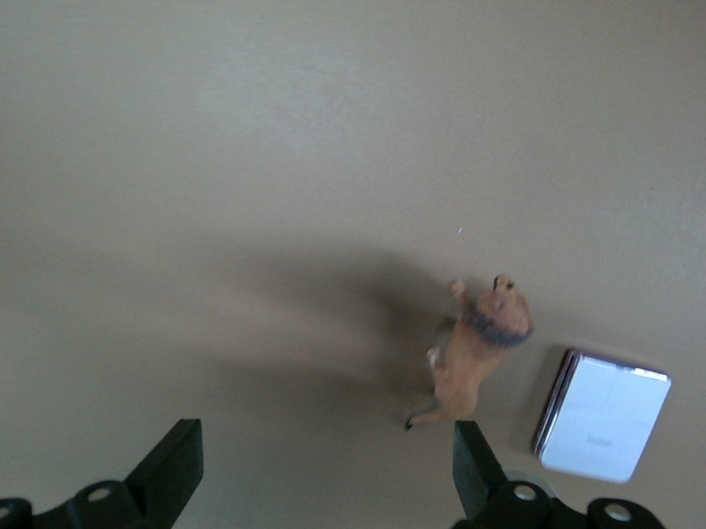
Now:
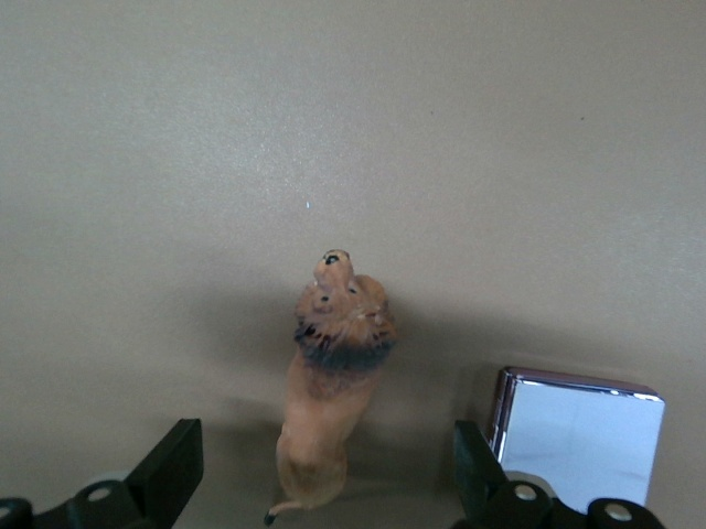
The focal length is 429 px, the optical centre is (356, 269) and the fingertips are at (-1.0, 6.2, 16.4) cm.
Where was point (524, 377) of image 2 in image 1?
[584, 356]
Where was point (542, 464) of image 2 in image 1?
[585, 412]
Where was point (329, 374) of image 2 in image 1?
[489, 346]
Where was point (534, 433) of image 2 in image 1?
[584, 392]
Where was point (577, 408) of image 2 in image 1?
[613, 380]
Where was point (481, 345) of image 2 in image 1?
[557, 333]
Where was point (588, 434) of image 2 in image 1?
[618, 396]
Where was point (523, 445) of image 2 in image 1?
[576, 399]
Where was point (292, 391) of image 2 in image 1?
[458, 351]
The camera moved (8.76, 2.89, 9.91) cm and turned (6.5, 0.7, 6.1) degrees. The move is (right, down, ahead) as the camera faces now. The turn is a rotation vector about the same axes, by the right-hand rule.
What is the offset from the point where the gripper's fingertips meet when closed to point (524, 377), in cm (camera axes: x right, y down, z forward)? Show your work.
Match in image 1: (584, 356)
Lens distortion: small
Corrected for the turn = (584, 356) rotated by (-6.5, -0.7, -6.1) degrees = (594, 382)
Shift in x = 594 − 524 = 70 px
Pixels from centre = 594 − 356 = 238 px
Depth = (focal length × move right − pixels from centre × move ahead) / shift = (429 × 8.76 − 238 × 9.91) / 70 = (3758.04 − 2358.58) / 70 = 1399.46 / 70 = 20.0 cm
Right of the camera = (x − centre x) × depth / focal length = (524 − 356) × 20.0 / 429 = 7.8 cm
Down from the camera = (y − centre y) × depth / focal length = (377 − 269) × 20.0 / 429 = 5.0 cm
From the fingertips = (right, down, depth) − fingertips = (7.8, 5.0, 20.0) − (-1.0, 6.2, 16.4) = (8.8, -1.2, 3.6) cm
Between the fingers? no
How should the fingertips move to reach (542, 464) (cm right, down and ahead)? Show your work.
Match in image 1: (585, 412)
Lens distortion: small
Corrected for the turn = (585, 412) rotated by (-6.5, -0.7, -6.1) degrees = (605, 441)
Shift in x = 605 − 542 = 63 px
Pixels from centre = 605 − 356 = 249 px
Depth = (focal length × move right − pixels from centre × move ahead) / shift = (429 × 8.76 − 249 × 9.91) / 63 = (3758.04 − 2467.59) / 63 = 1290.45 / 63 = 20.5 cm
Right of the camera = (x − centre x) × depth / focal length = (542 − 356) × 20.5 / 429 = 8.9 cm
Down from the camera = (y − centre y) × depth / focal length = (464 − 269) × 20.5 / 429 = 9.3 cm
From the fingertips = (right, down, depth) − fingertips = (8.9, 9.3, 20.5) − (-1.0, 6.2, 16.4) = (9.9, 3.1, 4.1) cm
Between the fingers? no
